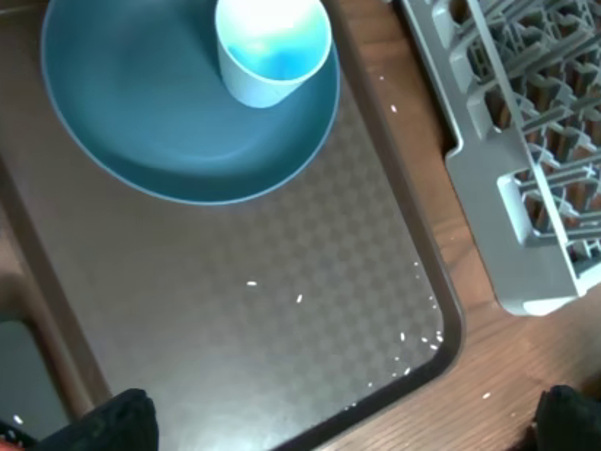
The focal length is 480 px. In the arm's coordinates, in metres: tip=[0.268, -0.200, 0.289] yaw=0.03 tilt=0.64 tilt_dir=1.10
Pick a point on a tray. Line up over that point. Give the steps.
Tray: pixel (263, 308)
Spot straight below the gripper: (214, 319)
Gap right in the picture ~ 0.037 m
Gap up in the picture ~ 0.008 m
Picture right, in the arm's axes = (cos(yaw), sin(yaw)) = (cos(0.03), sin(0.03)) = (1.000, 0.030)
Picture up, in the arm's axes = (-sin(yaw), cos(yaw)) = (-0.030, 1.000)
Move = gap right * picture right + gap up * picture up = 0.037 * (1.000, 0.030) + 0.008 * (-0.030, 1.000) = (0.037, 0.009) m
Target = tip + move = (0.268, -0.200) + (0.037, 0.009) = (0.305, -0.191) m
Distance to move = sqrt(0.037**2 + 0.009**2) = 0.038 m
Already lined up (within 0.02 m)? 0.038 >= 0.02, so no
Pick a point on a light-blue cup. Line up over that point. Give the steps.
Light-blue cup: pixel (270, 16)
Spot straight below the gripper: (214, 319)
Gap right in the picture ~ 0.025 m
Gap up in the picture ~ 0.217 m
Picture right, in the arm's axes = (cos(yaw), sin(yaw)) = (cos(0.03), sin(0.03)) = (1.000, 0.030)
Picture up, in the arm's axes = (-sin(yaw), cos(yaw)) = (-0.030, 1.000)
Move = gap right * picture right + gap up * picture up = 0.025 * (1.000, 0.030) + 0.217 * (-0.030, 1.000) = (0.018, 0.218) m
Target = tip + move = (0.268, -0.200) + (0.018, 0.218) = (0.286, 0.018) m
Distance to move = sqrt(0.018**2 + 0.218**2) = 0.219 m
Already lined up (within 0.02 m)? 0.219 >= 0.02, so no
